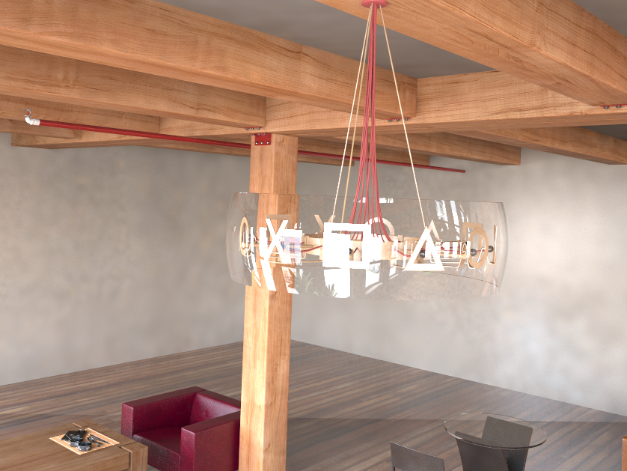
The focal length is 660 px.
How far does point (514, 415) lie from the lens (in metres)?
8.22

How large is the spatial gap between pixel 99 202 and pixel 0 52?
5.88m

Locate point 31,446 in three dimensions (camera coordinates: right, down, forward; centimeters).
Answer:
(-218, 162, 526)

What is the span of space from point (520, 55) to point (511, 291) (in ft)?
23.7

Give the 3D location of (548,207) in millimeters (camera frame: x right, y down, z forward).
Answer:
(3166, -384, 8899)

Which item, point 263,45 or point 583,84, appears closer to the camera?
point 583,84

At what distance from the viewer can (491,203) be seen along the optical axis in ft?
5.54

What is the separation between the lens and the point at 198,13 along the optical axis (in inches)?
120

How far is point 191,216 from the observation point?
10794 millimetres

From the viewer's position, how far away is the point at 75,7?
102 inches

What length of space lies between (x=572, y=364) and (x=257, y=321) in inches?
197

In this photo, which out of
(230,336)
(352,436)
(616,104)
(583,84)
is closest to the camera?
(583,84)

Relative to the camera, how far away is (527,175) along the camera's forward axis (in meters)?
9.08

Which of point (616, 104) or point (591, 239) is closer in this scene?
point (616, 104)

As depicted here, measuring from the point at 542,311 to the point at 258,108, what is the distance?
5.48 meters

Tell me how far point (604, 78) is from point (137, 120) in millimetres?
4424

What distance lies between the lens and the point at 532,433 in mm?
4837

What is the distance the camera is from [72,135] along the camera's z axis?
7.30m

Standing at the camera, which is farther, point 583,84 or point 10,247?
point 10,247

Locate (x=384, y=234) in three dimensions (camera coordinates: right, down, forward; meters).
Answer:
(0.17, 0.00, 1.53)

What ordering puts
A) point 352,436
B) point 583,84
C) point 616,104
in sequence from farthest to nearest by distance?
1. point 352,436
2. point 616,104
3. point 583,84

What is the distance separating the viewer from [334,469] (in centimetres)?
640

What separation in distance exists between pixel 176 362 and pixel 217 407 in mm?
3989
